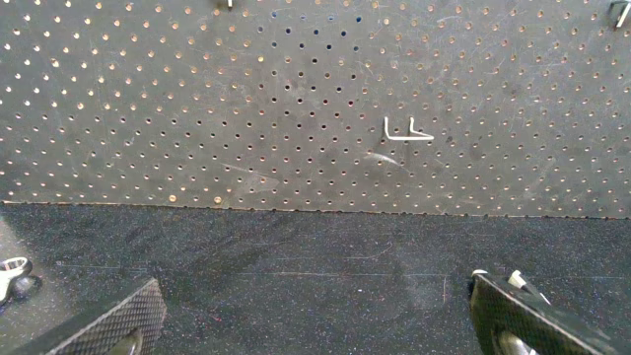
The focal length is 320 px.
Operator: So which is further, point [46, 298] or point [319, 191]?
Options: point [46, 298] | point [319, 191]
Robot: point [319, 191]
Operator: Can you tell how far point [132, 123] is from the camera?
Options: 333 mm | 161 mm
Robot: 333 mm
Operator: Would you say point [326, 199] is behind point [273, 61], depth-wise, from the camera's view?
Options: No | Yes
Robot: Yes
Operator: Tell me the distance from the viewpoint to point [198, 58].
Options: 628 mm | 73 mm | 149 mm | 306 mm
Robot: 306 mm
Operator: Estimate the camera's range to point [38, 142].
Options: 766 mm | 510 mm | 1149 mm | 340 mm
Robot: 340 mm
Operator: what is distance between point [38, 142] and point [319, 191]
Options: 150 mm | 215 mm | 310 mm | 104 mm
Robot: 310 mm
